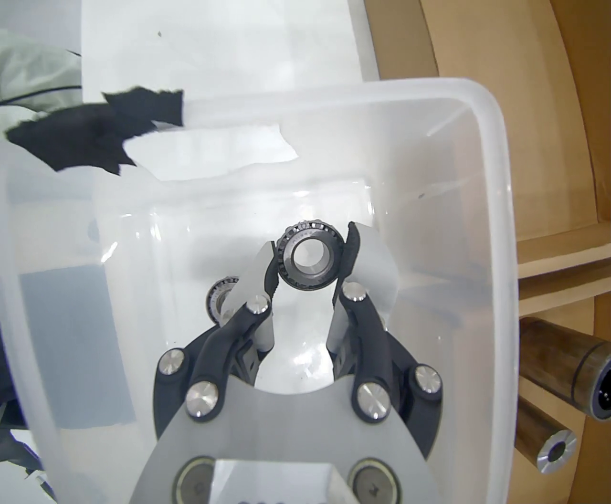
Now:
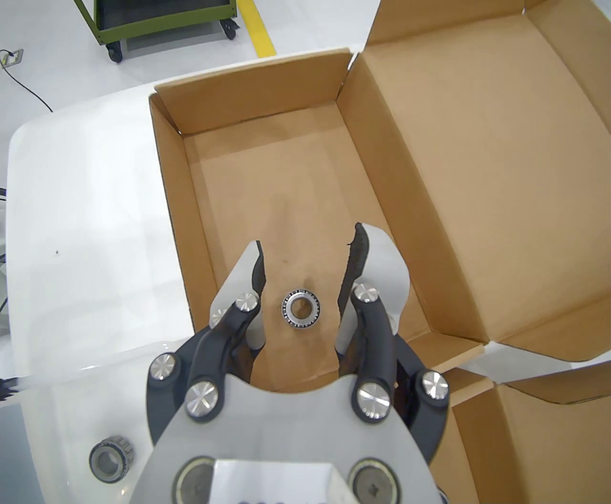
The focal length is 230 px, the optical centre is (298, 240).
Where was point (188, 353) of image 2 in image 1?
on the gripper
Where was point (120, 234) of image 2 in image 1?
[253, 22]
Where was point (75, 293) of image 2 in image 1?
[187, 91]
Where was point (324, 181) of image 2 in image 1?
[518, 18]
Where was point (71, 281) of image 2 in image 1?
[181, 75]
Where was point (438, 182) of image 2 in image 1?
out of view
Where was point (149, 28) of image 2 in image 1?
out of view
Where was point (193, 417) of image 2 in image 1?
on the gripper
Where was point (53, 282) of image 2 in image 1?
[153, 74]
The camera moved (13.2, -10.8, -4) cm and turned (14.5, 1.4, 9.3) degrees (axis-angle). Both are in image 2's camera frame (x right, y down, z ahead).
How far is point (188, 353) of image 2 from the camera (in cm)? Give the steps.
Same point in image 1: it moves with the camera, so can't triangulate
Estimated depth ≈ 7.6 cm
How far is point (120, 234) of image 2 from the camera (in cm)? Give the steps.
Same point in image 1: (253, 22)
Lens distortion: too large to triangulate
Estimated depth ≈ 24.5 cm
